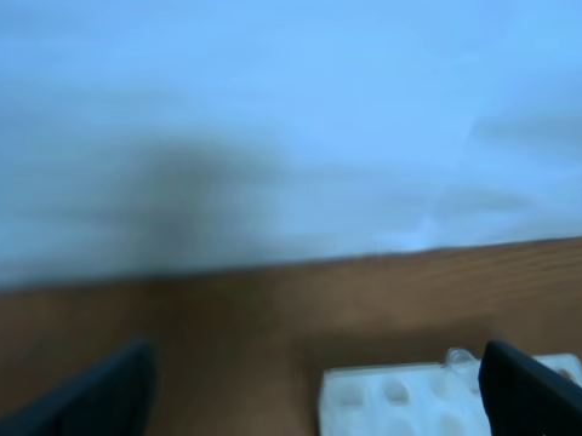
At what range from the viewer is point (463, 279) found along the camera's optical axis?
394mm

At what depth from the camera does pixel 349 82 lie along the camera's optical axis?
245 mm

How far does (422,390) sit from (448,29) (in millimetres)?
222

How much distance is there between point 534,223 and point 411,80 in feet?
0.84

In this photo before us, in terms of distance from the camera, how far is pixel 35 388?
338 mm

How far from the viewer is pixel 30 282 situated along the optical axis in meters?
0.39

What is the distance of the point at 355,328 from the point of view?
36.2 centimetres

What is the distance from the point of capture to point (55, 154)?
0.27 metres

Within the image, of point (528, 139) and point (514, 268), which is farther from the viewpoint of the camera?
point (514, 268)

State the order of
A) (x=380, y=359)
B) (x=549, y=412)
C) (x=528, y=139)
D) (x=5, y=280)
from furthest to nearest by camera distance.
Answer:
(x=5, y=280)
(x=380, y=359)
(x=528, y=139)
(x=549, y=412)

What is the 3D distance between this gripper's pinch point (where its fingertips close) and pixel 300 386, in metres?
0.26

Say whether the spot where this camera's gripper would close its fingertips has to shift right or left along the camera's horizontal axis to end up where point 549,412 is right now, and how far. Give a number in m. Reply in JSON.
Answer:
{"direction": "right", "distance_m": 0.039}

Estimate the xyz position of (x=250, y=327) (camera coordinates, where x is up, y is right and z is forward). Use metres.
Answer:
(-0.102, -0.037, 0.366)

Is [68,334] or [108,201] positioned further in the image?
[68,334]

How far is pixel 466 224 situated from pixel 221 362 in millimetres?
271

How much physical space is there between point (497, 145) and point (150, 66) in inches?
10.16

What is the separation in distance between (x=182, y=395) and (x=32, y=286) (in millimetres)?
189

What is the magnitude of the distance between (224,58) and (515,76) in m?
0.19

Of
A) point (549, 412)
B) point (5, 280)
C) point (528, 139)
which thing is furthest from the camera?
point (5, 280)

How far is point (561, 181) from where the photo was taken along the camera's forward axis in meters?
0.35

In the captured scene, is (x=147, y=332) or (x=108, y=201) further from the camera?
(x=147, y=332)

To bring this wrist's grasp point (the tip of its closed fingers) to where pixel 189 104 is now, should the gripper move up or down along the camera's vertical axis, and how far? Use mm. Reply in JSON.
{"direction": "up", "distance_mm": 106}

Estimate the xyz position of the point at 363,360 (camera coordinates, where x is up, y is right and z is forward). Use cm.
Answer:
(-12.7, 6.5, 34.4)

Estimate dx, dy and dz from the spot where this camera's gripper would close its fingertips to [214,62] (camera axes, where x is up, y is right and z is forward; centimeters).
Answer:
(12.5, -5.0, 13.1)

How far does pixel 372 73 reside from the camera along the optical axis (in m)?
0.24

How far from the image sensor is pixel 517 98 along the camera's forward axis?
0.27 m

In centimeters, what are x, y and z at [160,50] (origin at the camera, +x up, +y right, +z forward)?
(9.2, -7.1, 21.9)
